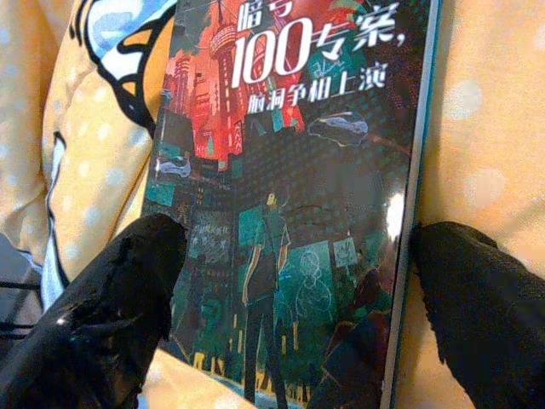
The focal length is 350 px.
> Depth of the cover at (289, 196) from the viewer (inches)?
4.9 inches.
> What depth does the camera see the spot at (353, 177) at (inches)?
4.3 inches.
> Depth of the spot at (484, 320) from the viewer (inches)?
2.7 inches.
